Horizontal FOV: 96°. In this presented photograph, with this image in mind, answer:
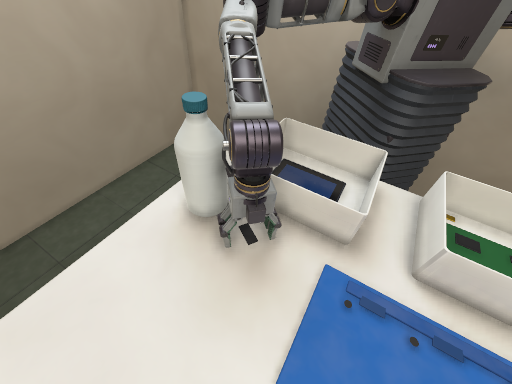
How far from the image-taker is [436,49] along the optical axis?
2.255 ft

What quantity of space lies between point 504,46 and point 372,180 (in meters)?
0.955

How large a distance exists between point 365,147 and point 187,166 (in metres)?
0.469

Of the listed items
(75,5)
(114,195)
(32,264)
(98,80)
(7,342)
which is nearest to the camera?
(7,342)

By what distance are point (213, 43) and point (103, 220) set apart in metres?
1.378

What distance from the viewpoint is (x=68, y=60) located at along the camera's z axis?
115.1 centimetres

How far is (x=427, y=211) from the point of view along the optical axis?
21.35 inches

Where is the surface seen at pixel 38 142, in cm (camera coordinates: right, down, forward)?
(-111.8, -25.4, 118.2)

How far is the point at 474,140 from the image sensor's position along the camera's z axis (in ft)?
3.834

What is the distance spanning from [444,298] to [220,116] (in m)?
1.870

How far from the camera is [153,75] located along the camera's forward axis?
1.585m

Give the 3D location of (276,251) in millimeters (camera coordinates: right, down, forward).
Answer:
(44, 128, 496)

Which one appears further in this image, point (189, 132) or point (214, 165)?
point (214, 165)

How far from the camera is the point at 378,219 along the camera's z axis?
57.8cm

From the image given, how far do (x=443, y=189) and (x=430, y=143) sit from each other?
38.7cm

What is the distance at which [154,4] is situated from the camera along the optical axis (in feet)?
4.587

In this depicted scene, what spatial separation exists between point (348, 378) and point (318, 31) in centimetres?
146.5

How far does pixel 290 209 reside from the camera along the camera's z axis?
54.0 cm

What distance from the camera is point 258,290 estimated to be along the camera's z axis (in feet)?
1.429

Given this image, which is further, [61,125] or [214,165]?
[61,125]

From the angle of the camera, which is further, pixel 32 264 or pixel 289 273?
pixel 32 264

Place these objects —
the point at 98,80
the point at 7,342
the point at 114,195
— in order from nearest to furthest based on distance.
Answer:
the point at 7,342 < the point at 98,80 < the point at 114,195

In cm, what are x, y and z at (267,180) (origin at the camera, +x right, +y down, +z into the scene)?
(1.9, -1.9, 38.8)
